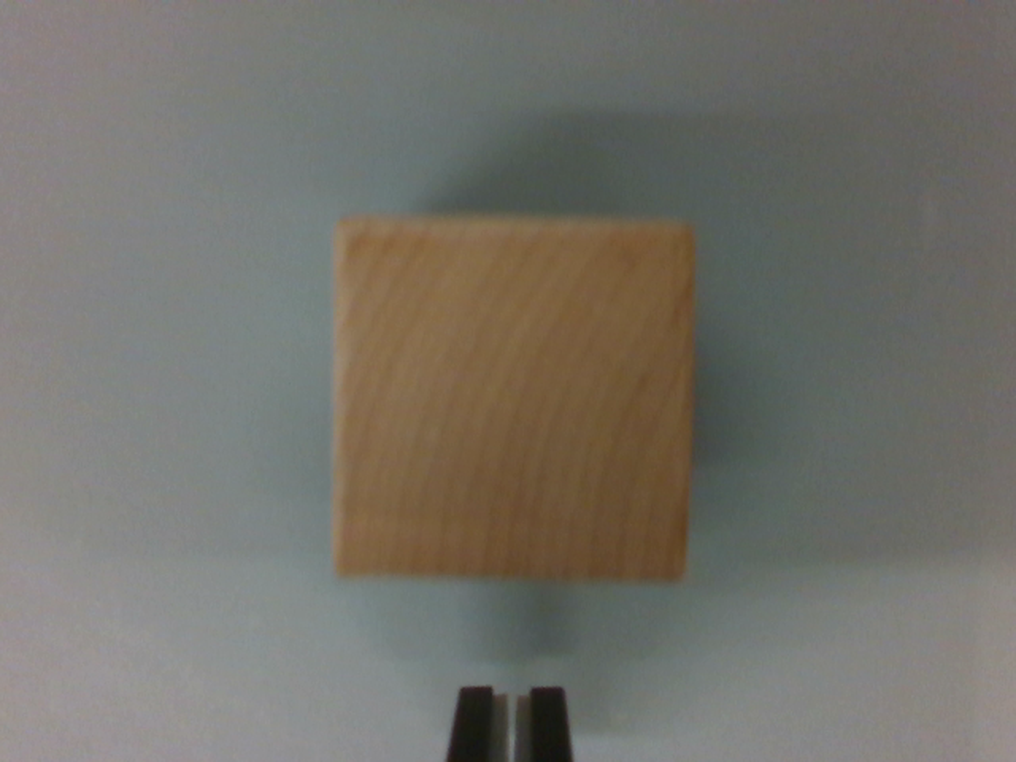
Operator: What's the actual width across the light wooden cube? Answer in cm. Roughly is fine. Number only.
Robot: 4
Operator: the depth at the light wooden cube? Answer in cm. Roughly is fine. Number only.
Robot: 12
